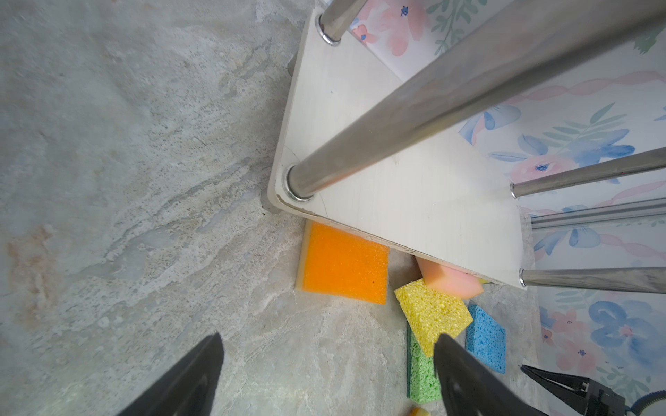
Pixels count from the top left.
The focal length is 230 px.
Which way is the orange sponge from the gripper, left or right?
right
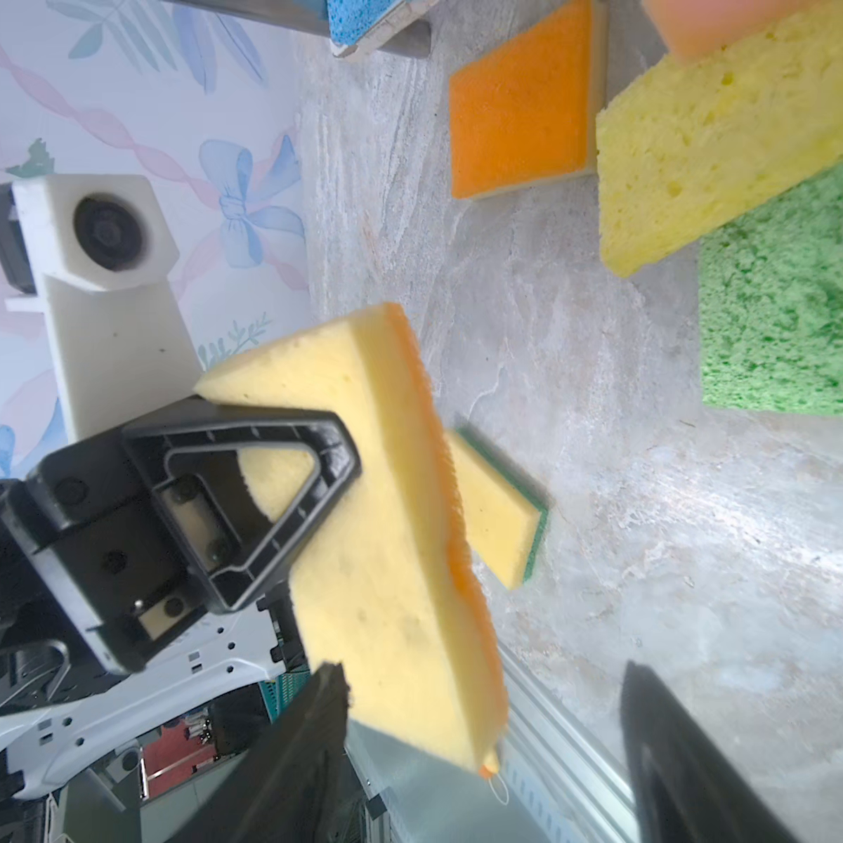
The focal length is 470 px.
Which way is the green sponge at pixel (x=806, y=292) from the gripper, left or right?
right
